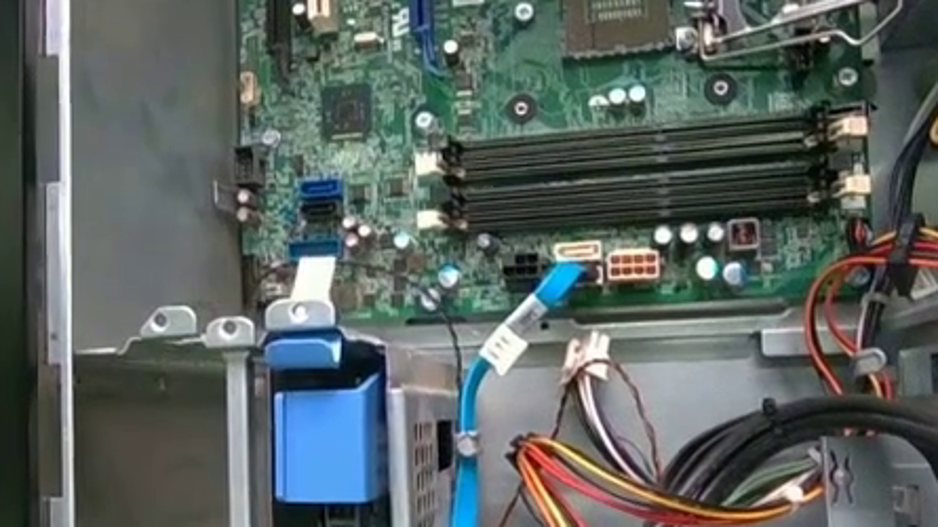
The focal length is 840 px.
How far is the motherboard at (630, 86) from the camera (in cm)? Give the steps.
True size ≈ 24.2 cm
Edge pixels: (239, 86), (867, 86)
Size in the image = 867 - 239 = 628 px
Depth = focal length × true size / size in the image = 840 × 24.2 / 628 = 32.4 cm
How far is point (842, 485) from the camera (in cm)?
25.7
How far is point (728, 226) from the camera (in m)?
0.301
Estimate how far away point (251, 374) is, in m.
0.205
